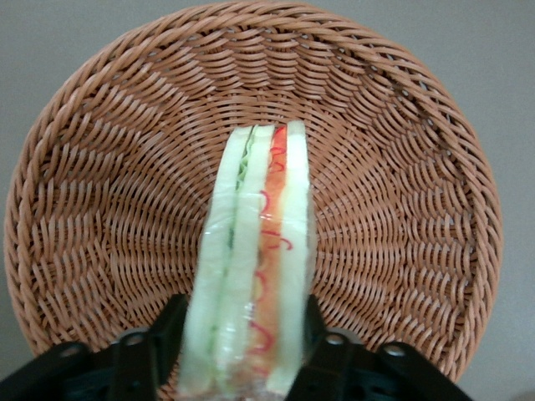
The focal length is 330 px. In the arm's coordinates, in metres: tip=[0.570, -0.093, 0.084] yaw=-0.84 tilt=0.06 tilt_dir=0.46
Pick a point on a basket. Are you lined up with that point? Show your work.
Basket: at (401, 167)
Going straight down, the gripper lands at: (245, 308)
Gap right in the image ≈ 0.105 m
Gap up in the image ≈ 0.070 m
Image right, in the arm's axes = (cos(yaw), sin(yaw)) = (cos(-0.84), sin(-0.84)) = (0.667, -0.745)
Image up, in the arm's axes = (-sin(yaw), cos(yaw)) = (0.745, 0.667)
Move = gap right · image right + gap up · image up = 0.105 · (0.667, -0.745) + 0.070 · (0.745, 0.667) = (0.122, -0.032) m
Goal = tip + move = (0.570, -0.093) + (0.122, -0.032) = (0.692, -0.125) m
Distance to move = √(0.122² + (-0.032)²) = 0.126 m
Lined up (within 0.02 m)? 0.126 ≥ 0.02, so no
